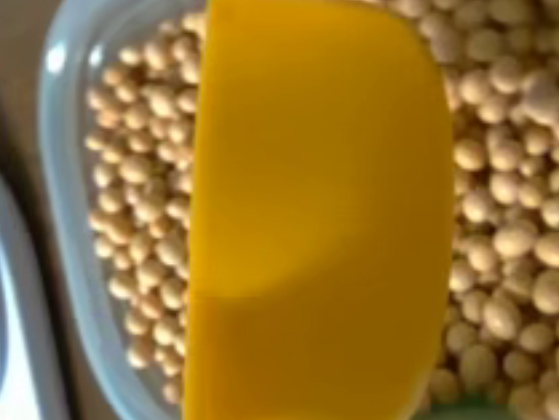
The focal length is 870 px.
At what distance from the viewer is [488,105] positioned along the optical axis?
173mm

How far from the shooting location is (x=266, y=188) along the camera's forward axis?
0.10 meters

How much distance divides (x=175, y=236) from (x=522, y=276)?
0.261 feet

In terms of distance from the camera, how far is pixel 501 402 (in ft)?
0.54

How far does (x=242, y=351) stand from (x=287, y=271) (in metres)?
0.01

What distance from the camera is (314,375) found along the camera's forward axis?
0.10 m

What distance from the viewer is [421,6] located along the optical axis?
176mm

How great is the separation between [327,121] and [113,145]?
4.68 inches

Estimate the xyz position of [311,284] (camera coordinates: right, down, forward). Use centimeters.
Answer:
(0.3, 0.9, 9.9)

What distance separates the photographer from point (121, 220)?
212 millimetres

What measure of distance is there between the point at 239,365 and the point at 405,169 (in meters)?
0.03

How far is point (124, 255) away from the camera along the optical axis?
214mm

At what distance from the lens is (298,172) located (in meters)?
0.10

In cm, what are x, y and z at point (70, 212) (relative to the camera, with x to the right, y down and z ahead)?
(-5.3, 0.1, 21.7)

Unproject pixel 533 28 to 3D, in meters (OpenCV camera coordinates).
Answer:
(0.046, -0.033, 0.172)

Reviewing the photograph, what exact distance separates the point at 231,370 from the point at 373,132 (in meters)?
0.03

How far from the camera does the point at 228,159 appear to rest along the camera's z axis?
98 millimetres

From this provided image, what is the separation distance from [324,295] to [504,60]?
0.287 ft
